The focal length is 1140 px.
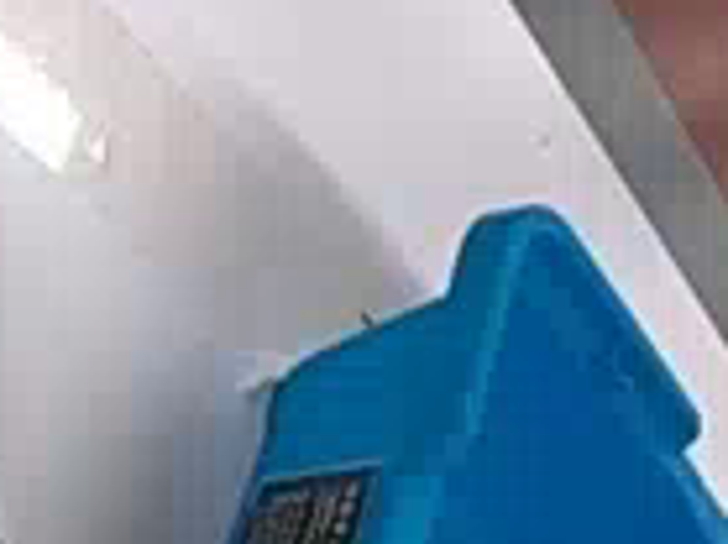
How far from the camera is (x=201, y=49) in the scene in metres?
0.31

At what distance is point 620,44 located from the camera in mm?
2671

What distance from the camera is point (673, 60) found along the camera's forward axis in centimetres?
292.7

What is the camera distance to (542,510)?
37.9cm
